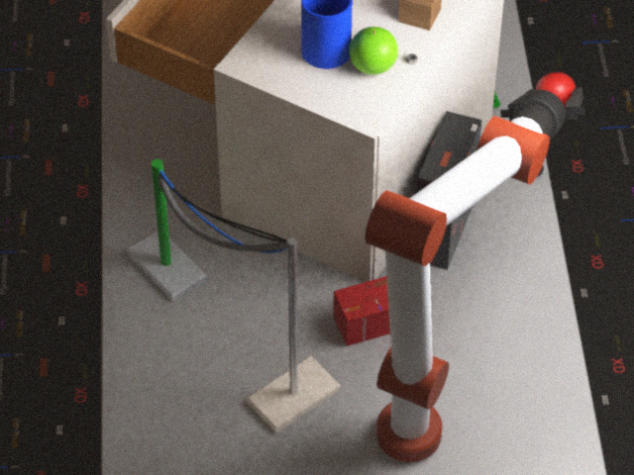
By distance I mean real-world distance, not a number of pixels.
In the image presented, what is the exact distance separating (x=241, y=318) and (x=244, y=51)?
0.436 m

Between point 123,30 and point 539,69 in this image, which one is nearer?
point 123,30

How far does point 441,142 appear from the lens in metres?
3.149

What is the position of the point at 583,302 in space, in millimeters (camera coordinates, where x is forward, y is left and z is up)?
(4061, -552, -134)

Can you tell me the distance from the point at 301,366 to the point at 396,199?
618 millimetres

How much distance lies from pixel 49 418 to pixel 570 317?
1184 mm

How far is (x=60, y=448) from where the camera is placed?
382.8cm

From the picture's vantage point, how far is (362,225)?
312.8cm

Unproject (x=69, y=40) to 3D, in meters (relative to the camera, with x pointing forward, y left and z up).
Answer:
(4.548, 0.572, 0.457)

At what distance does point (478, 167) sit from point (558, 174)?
5.276ft

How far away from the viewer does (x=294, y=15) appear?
3.128m

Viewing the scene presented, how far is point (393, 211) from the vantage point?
8.345ft

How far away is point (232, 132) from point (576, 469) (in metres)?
0.758

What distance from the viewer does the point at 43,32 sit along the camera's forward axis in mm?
4565

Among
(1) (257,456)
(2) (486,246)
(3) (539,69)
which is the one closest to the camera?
(1) (257,456)

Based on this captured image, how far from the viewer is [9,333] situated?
13.142 ft

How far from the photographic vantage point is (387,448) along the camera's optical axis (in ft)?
9.842

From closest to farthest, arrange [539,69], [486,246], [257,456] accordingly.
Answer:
[257,456] → [486,246] → [539,69]

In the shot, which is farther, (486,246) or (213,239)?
(486,246)

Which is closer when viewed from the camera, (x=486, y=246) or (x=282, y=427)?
(x=282, y=427)

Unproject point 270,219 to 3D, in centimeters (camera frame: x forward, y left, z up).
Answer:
(325.1, 7.6, 3.0)

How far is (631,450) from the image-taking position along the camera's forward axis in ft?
12.556

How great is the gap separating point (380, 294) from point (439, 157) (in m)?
0.237
